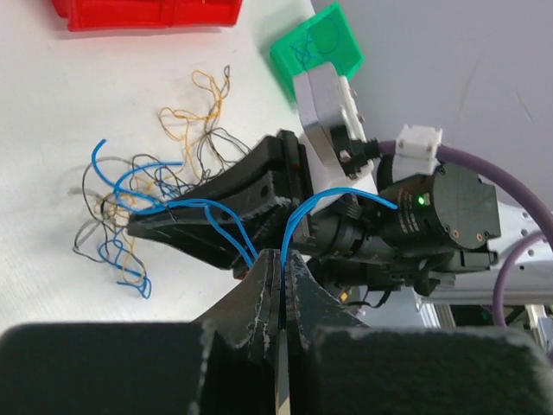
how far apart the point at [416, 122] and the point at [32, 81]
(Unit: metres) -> approx. 0.701 metres
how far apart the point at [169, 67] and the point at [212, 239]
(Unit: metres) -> approx. 0.301 metres
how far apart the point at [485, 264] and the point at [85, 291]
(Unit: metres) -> approx. 0.363 metres
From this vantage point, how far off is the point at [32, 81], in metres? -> approx. 0.360 metres
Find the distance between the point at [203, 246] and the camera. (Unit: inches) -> approx. 11.2 inches
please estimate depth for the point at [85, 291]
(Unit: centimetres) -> approx. 36.3 centimetres
